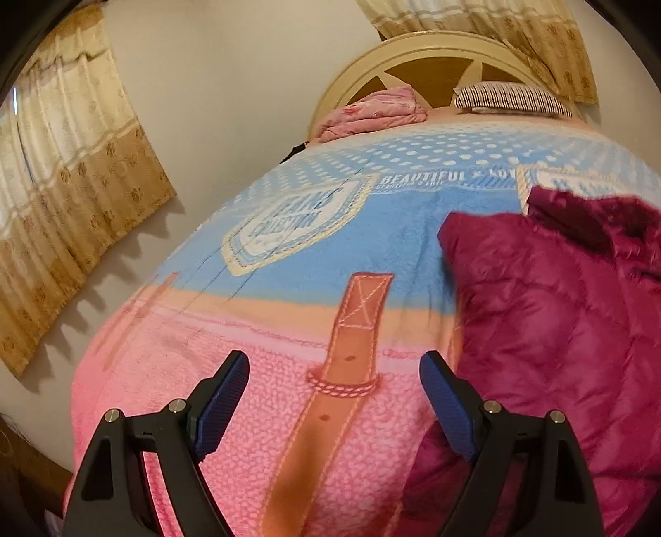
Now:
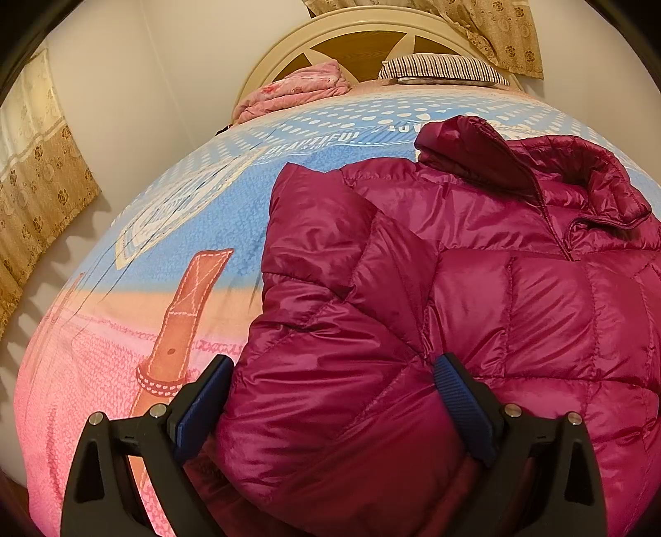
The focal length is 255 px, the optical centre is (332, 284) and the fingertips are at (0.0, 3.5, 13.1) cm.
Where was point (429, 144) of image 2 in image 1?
[542, 206]
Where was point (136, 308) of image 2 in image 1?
[286, 316]
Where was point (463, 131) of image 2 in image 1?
[570, 201]
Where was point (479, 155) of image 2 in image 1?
[578, 220]
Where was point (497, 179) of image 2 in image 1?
[588, 238]
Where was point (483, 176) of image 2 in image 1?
[579, 234]
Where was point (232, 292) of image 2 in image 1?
[407, 311]
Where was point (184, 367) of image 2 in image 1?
[371, 371]
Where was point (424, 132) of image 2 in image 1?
[537, 194]
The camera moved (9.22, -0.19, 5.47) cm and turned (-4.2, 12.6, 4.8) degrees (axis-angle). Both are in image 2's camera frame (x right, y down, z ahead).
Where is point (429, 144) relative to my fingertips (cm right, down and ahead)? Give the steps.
Same point in image 1: (542, 206)
Lens distortion: too large to triangulate
Estimated depth ≈ 18.3 cm
Right of the camera ≈ 8.3 cm
Down from the camera ≈ -12.0 cm
From the fingertips = (right, down, depth) − fingertips = (8.3, -12.0, 18.3) − (0.0, 3.5, 13.1) = (8.3, -15.5, 5.2) cm
Would closing now pinch that exact spot? no
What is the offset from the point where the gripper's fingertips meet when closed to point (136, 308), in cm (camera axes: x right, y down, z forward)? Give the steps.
Same point in image 1: (286, 316)
Lens distortion: too large to triangulate
Estimated depth ≈ 20.0 cm
Right of the camera ≈ -19.7 cm
Down from the camera ≈ 2.4 cm
From the fingertips = (right, down, depth) − fingertips = (-19.7, 2.4, 20.0) − (0.0, 3.5, 13.1) = (-19.7, -1.1, 6.9) cm
Would closing now pinch that exact spot? no
